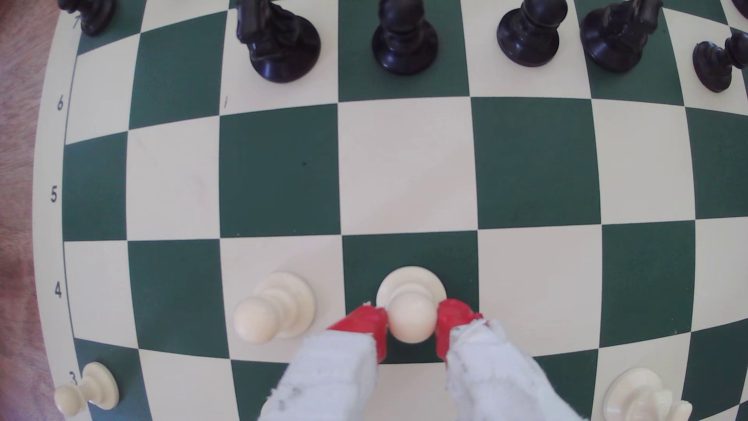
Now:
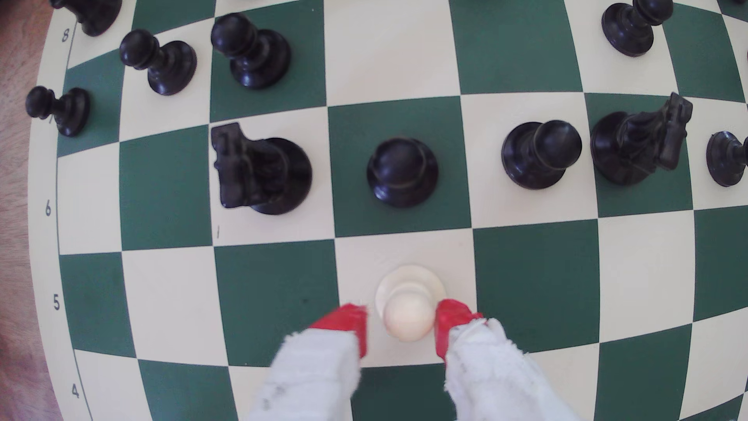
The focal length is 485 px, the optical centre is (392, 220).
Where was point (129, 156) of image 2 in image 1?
[148, 45]
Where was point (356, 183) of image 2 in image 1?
[362, 54]
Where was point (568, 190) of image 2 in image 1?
[561, 71]
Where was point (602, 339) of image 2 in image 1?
[604, 220]
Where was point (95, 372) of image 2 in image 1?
[82, 263]
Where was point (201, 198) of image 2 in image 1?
[212, 73]
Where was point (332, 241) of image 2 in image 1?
[335, 105]
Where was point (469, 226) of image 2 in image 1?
[467, 94]
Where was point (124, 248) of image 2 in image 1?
[131, 127]
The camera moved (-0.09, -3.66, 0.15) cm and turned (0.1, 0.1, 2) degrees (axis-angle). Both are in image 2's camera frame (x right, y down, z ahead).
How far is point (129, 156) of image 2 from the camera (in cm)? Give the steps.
Same point in image 1: (148, 45)
Lens distortion: too large to triangulate
Estimated depth: about 13.3 cm
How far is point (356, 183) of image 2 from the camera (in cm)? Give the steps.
Same point in image 1: (362, 54)
Lens distortion: too large to triangulate
Estimated depth: about 12.8 cm
